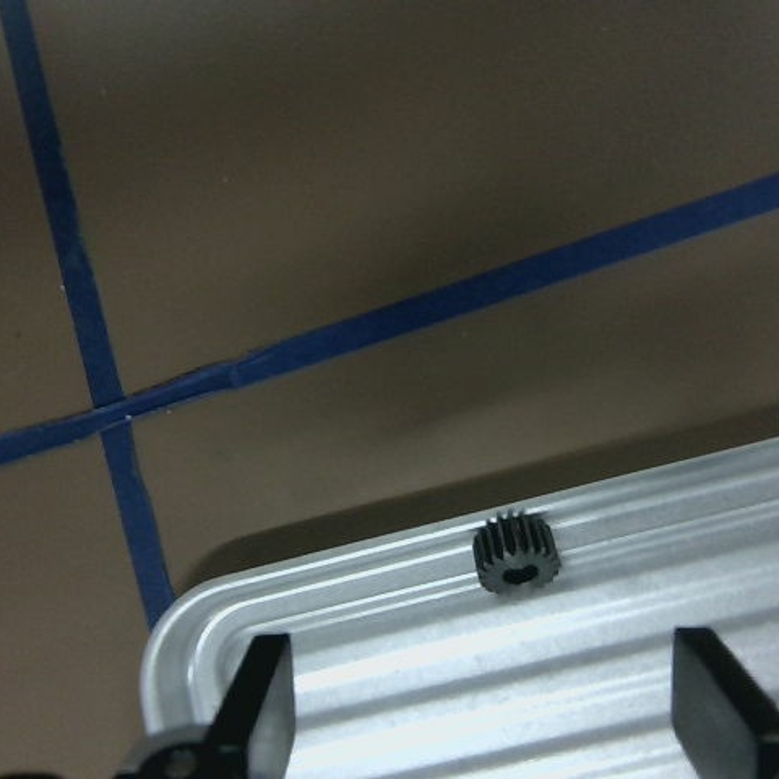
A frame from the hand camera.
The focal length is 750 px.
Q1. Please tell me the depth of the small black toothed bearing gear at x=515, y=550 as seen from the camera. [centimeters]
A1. 19.0

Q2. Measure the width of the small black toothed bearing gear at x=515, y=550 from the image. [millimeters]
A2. 21

